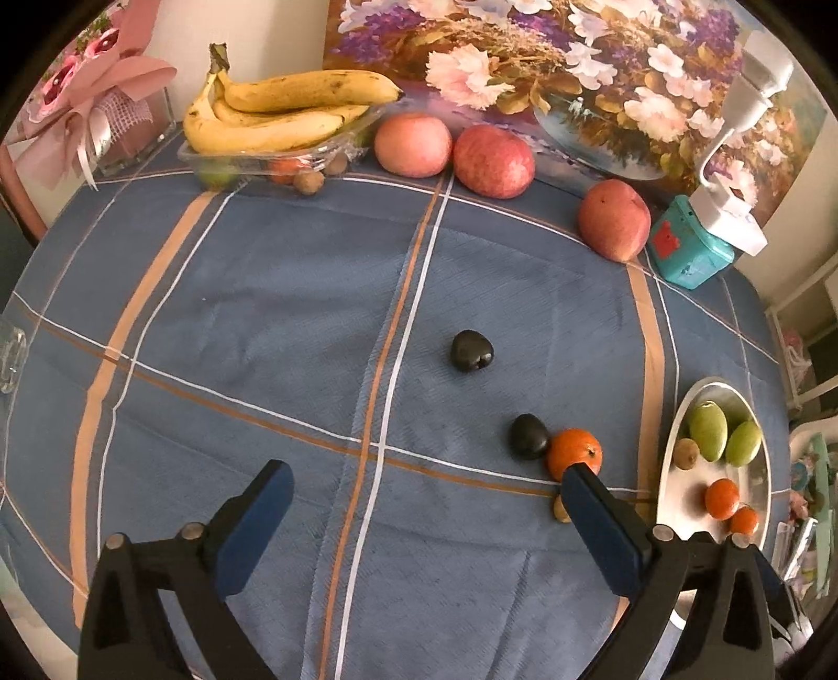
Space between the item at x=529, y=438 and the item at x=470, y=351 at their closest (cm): 3.6 cm
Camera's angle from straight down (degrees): 26 degrees
